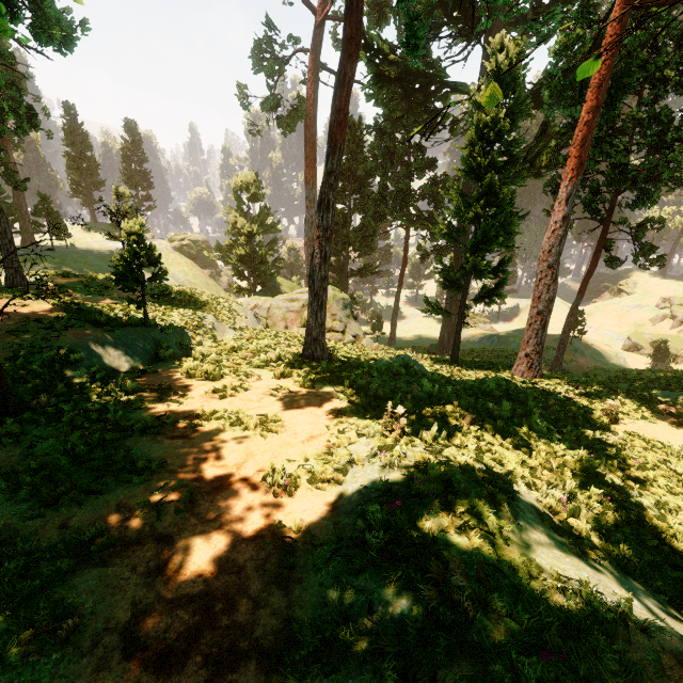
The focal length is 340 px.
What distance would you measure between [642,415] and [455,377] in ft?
21.9

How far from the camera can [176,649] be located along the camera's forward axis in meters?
3.35

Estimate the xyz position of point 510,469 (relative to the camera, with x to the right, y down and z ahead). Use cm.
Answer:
(300, 226, 606)

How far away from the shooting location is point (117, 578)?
13.1 ft

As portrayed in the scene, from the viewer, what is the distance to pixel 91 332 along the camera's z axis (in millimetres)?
10539

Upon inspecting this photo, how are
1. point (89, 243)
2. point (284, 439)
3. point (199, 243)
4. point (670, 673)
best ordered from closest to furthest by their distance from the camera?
point (670, 673) < point (284, 439) < point (89, 243) < point (199, 243)

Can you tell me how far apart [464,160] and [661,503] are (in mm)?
15846

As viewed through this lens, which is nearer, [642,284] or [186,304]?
[186,304]

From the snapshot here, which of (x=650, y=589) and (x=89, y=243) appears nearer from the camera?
(x=650, y=589)

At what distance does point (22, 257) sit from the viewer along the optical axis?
34.9 metres

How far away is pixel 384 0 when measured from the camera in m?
33.1

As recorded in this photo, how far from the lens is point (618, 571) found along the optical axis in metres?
4.50

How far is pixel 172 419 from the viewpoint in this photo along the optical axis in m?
7.58

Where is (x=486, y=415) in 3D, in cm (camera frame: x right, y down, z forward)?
(355, 182, 838)

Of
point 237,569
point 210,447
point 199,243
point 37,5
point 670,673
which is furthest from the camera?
point 199,243

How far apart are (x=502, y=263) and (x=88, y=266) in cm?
4144

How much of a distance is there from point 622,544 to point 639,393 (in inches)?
520

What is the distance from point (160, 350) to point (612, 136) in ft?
90.9

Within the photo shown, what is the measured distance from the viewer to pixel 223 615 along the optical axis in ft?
12.1

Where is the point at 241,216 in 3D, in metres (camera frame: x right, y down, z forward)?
(-12.07, -15.17, 41.31)

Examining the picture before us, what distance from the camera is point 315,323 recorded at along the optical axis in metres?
13.2

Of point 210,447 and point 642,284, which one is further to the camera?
point 642,284

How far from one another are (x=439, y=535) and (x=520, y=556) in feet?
2.82
